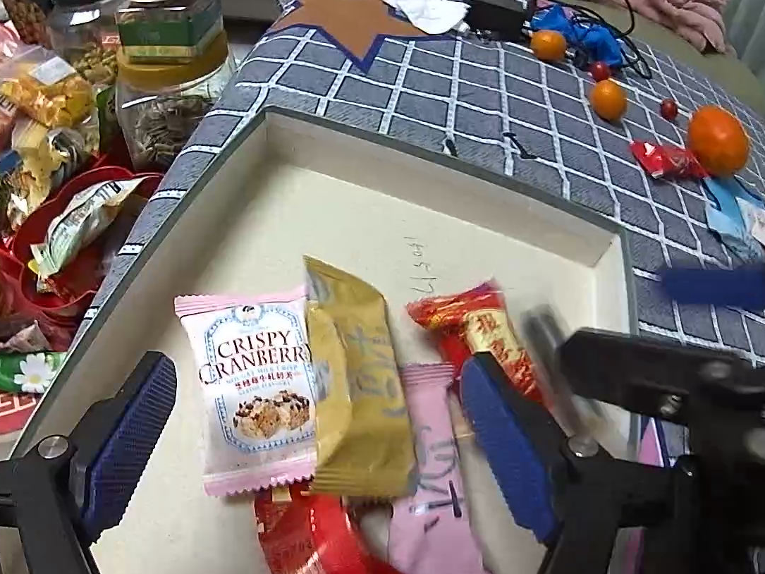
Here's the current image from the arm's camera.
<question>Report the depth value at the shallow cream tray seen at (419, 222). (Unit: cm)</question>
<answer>It's roughly 22.1 cm from the lens.</answer>
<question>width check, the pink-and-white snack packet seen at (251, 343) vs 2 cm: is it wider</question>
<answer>yes</answer>
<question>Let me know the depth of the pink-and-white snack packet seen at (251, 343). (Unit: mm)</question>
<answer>Depth: 153 mm.</answer>
